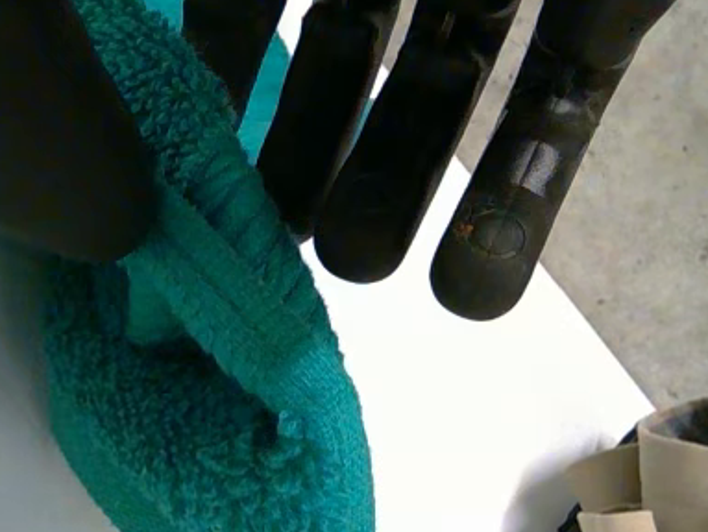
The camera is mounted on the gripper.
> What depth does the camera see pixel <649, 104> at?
60.3 centimeters or so.
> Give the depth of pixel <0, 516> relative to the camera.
I'd say 13.5 centimeters.
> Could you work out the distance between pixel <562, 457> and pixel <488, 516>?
Around 11.5 centimeters, point to point.
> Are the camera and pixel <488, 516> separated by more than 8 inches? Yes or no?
yes
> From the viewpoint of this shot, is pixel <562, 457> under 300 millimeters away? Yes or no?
no
